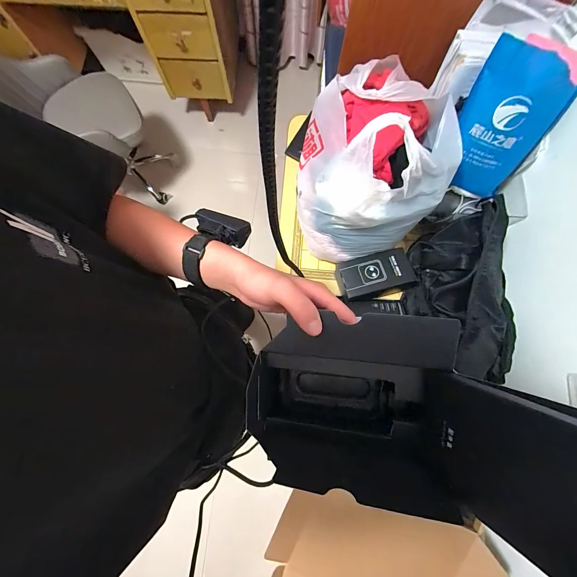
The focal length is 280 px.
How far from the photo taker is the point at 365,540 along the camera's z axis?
0.58 m

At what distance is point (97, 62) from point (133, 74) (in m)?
0.22

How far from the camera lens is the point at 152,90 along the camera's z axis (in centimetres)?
177.9

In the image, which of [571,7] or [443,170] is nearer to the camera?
[443,170]

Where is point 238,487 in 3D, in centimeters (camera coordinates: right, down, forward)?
(-11.2, 44.6, 61.9)

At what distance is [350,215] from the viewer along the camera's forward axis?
553mm

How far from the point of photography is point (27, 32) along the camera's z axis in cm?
128.5

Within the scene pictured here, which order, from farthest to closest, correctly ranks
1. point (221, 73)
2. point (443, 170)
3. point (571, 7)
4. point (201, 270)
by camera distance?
1. point (221, 73)
2. point (571, 7)
3. point (443, 170)
4. point (201, 270)

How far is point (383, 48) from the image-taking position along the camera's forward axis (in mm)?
760

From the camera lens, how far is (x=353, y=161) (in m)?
0.49

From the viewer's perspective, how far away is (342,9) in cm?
102.3

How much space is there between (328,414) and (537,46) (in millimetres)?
723

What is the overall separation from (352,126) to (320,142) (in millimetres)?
80

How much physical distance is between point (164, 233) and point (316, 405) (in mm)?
274

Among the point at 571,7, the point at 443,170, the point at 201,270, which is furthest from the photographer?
the point at 571,7

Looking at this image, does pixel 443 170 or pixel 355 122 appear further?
pixel 355 122

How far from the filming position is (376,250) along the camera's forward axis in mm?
703

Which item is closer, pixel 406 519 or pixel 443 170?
pixel 443 170

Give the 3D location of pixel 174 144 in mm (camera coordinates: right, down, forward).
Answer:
(-634, -800, 1537)

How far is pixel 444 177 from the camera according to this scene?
21.38 inches

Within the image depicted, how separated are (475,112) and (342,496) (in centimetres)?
93.9

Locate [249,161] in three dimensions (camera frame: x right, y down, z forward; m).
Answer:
(-0.249, -0.799, 1.744)

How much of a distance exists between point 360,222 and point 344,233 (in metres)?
0.07
